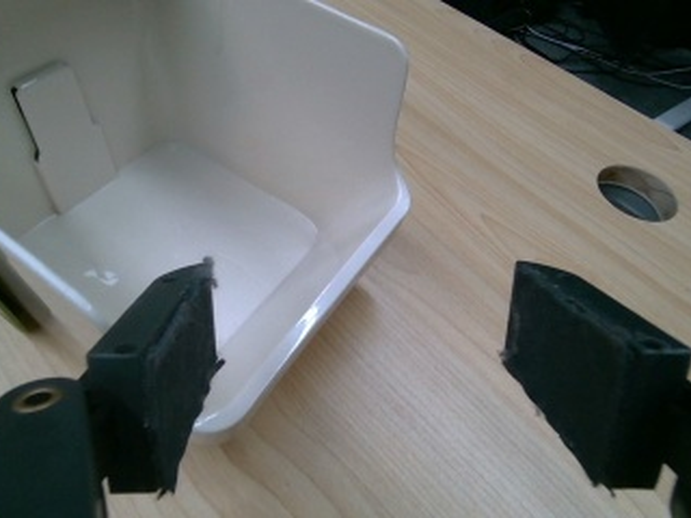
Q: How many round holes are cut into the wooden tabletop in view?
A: One hole
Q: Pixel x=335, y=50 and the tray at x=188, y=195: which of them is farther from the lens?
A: The tray at x=188, y=195.
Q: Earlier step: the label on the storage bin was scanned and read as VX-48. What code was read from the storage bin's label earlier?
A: VX-48
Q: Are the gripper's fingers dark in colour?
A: Yes, the gripper's fingers are dark.
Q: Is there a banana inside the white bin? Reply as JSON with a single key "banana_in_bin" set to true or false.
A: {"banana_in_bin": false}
